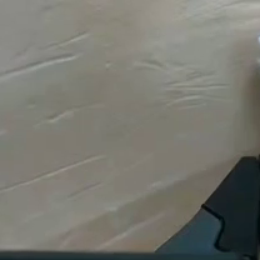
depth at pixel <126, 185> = 12 centimetres
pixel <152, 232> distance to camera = 12 centimetres
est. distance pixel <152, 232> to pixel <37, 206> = 3 centimetres
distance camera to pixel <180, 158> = 12 centimetres
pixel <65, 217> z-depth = 12 centimetres
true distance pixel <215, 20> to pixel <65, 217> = 7 centimetres
